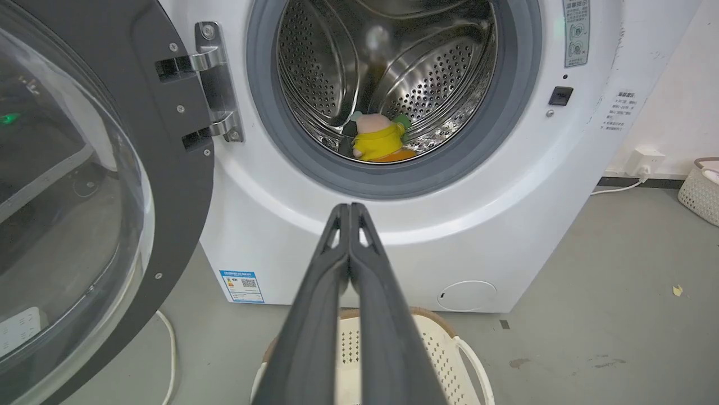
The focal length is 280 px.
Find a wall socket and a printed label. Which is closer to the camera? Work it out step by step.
Wall socket: at (645, 156), depth: about 98.0 cm
Printed label: at (240, 280), depth: about 55.5 cm
Depths: 55.5 < 98.0
Answer: printed label
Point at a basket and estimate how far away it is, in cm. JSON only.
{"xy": [445, 345], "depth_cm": 45.3}
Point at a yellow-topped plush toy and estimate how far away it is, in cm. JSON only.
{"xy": [378, 139], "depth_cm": 55.8}
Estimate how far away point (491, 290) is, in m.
0.553
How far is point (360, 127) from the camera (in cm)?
58.0
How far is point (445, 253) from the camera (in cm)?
48.4
